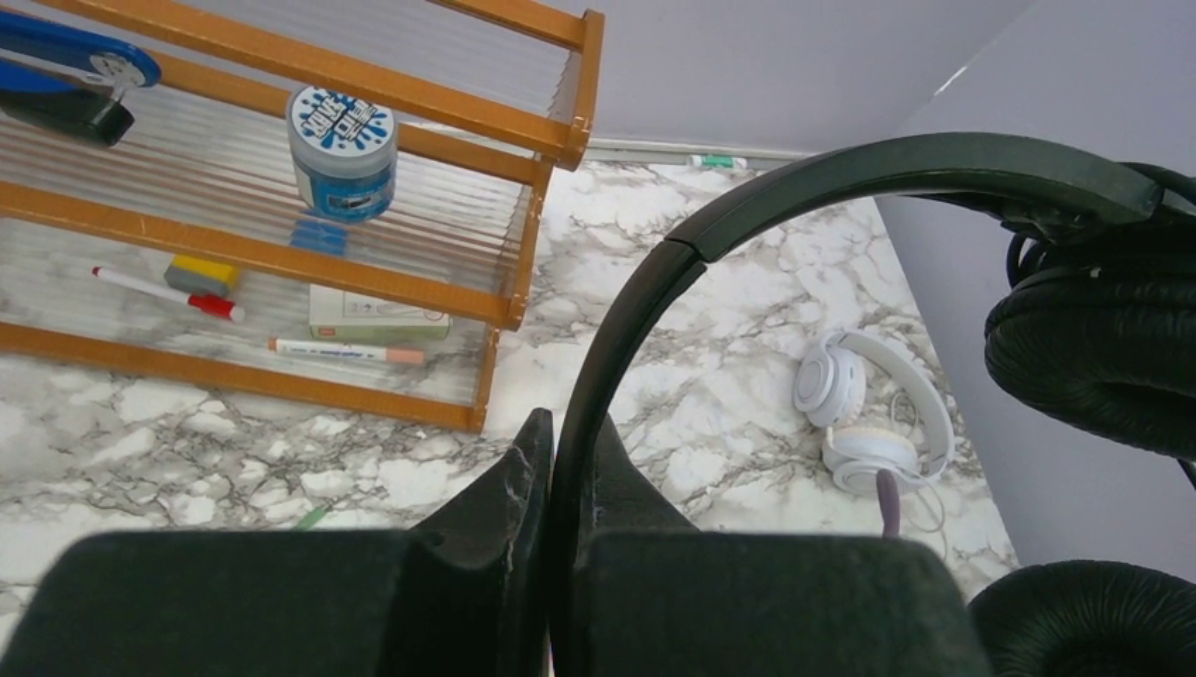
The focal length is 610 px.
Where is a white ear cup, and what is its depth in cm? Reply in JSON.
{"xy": [861, 450], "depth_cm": 60.5}
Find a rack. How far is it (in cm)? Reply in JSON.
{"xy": [188, 191], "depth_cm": 46.1}
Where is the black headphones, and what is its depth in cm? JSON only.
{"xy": [1089, 332], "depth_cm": 11.4}
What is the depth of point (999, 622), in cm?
15.4
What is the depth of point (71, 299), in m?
0.482
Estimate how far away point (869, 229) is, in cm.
83.2
